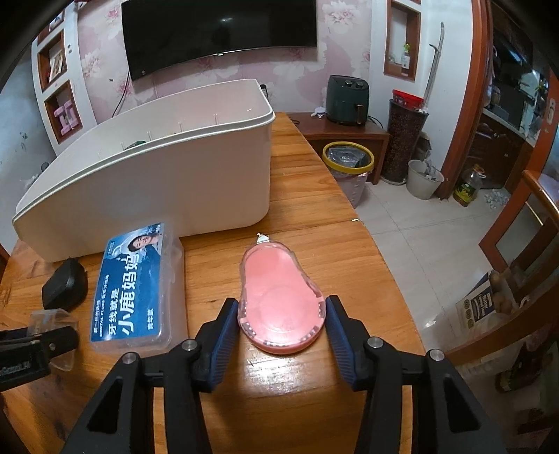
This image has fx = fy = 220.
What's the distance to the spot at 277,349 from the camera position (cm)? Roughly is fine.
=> 10 cm
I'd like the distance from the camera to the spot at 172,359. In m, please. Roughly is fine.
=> 0.07 m
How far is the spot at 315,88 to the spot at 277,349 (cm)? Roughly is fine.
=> 143 cm
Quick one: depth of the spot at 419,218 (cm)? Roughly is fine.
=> 108 cm
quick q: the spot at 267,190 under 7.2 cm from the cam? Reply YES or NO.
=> NO
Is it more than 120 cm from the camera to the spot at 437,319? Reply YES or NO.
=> NO
